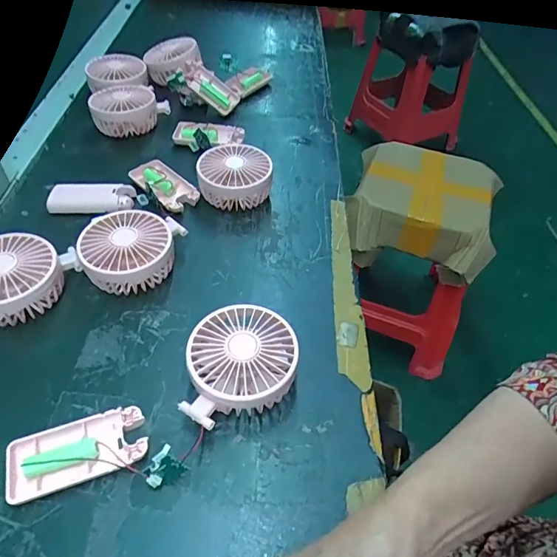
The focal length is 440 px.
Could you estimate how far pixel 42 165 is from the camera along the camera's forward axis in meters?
0.564

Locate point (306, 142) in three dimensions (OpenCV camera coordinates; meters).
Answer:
(0.041, -0.197, 0.634)

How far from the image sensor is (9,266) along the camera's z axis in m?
0.392

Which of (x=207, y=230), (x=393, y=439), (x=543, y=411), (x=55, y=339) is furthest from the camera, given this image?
(x=393, y=439)

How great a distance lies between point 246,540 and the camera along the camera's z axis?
29.4cm

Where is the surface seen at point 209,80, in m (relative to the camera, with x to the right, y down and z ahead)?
(-0.106, -0.305, 0.677)

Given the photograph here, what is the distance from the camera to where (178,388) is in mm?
367

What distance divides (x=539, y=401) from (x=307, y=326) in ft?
0.635

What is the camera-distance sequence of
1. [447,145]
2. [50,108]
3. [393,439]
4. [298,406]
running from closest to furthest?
[298,406] → [50,108] → [393,439] → [447,145]

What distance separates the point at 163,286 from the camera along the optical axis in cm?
43.6

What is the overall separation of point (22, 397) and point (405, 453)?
24.47 inches

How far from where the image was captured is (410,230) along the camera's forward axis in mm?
939

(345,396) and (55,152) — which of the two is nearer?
(345,396)

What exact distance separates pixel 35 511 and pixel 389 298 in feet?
3.666

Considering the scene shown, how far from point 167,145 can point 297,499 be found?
0.483 m

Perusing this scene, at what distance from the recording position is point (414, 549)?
0.233 m

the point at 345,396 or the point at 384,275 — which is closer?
the point at 345,396

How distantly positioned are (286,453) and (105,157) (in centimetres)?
46.3

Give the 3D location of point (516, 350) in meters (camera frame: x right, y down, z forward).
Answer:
(0.825, 0.250, 1.525)

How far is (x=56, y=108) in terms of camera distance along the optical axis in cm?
66.8

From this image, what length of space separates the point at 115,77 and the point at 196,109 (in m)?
0.126

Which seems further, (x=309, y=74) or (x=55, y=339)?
(x=309, y=74)

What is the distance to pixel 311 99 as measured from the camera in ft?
2.380
